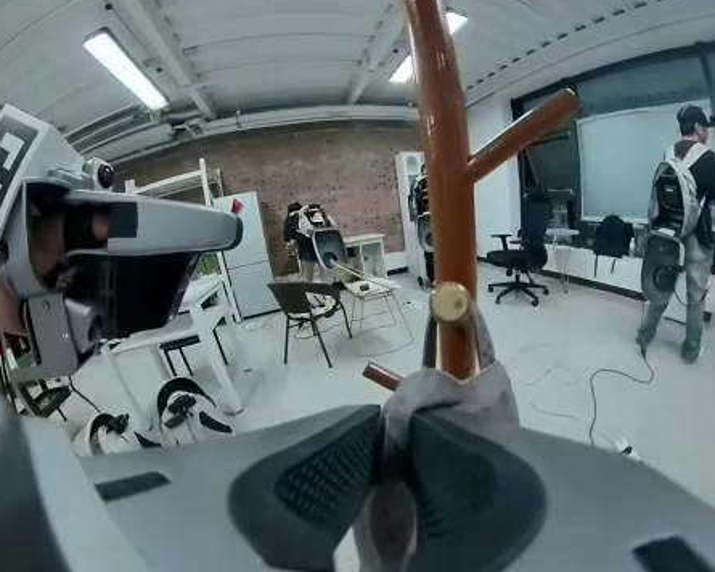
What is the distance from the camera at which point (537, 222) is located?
180.7 centimetres

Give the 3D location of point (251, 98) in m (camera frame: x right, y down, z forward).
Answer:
(-1.398, -2.329, 2.534)

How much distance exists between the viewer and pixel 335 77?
239.7 cm

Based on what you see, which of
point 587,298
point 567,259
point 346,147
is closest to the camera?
point 587,298

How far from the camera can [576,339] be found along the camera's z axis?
4.208 ft

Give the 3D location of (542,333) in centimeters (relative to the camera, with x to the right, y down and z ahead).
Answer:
(135.8, 35.9, 146.7)

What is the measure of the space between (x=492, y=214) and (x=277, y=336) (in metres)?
3.19

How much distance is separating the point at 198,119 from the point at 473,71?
337.4cm

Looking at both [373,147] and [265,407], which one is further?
[373,147]

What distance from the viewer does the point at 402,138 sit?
3229 mm

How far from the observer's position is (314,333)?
218.2 cm

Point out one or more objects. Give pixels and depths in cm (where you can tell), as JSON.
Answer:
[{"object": "brown wooden coat rack", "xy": [429, 89], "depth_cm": 12.8}, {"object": "grey fabric cap", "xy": [457, 397]}]

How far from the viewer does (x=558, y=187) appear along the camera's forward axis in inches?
90.28

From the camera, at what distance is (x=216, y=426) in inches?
36.96

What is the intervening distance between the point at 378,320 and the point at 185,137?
324.4cm

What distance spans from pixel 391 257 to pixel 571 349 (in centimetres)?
266.1

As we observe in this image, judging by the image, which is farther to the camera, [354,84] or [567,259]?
[354,84]

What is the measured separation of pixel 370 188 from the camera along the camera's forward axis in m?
3.34
